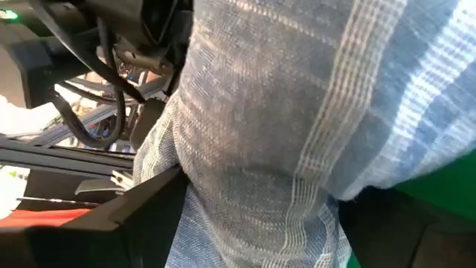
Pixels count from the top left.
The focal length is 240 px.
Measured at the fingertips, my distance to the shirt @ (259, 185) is 3 cm.
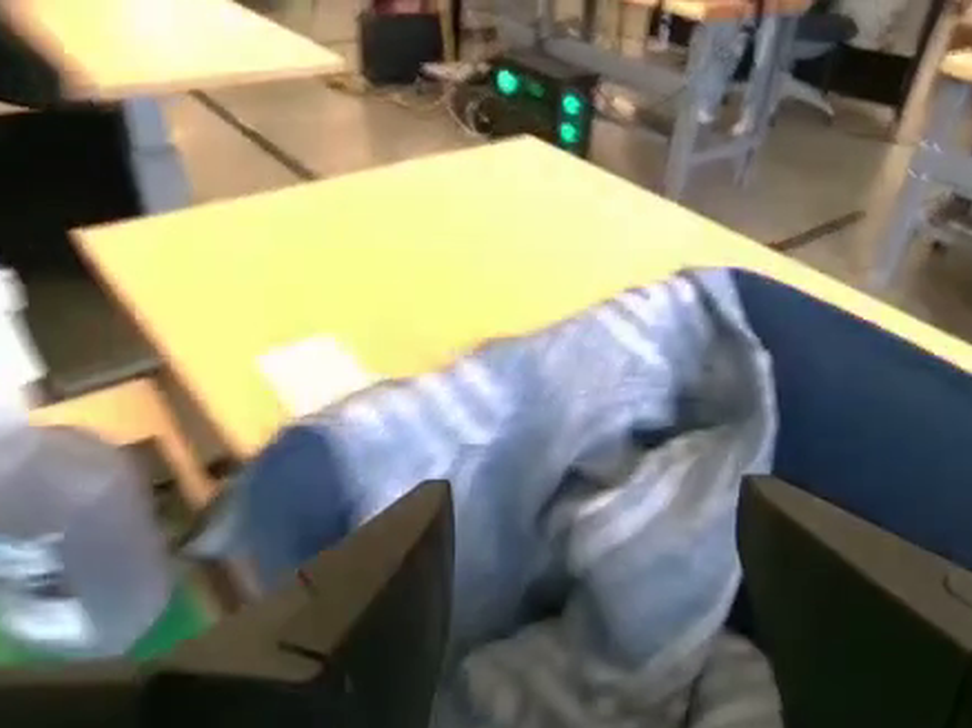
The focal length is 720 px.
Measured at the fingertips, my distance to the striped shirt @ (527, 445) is 21 cm.
